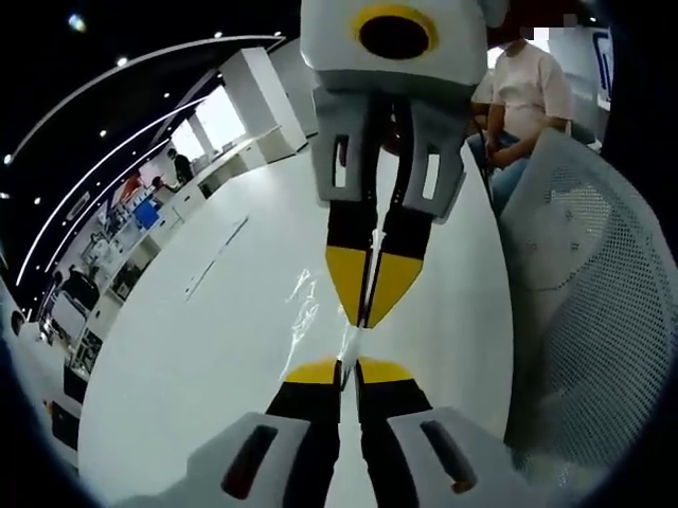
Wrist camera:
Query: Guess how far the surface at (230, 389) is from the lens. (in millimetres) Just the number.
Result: 234
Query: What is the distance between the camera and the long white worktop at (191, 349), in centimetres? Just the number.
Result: 30.8
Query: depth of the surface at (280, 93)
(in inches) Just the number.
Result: 142.4
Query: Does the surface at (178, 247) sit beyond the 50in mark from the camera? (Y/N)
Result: N
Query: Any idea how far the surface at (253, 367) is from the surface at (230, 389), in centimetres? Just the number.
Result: 5.0
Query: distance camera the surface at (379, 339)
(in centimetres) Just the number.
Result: 23.2
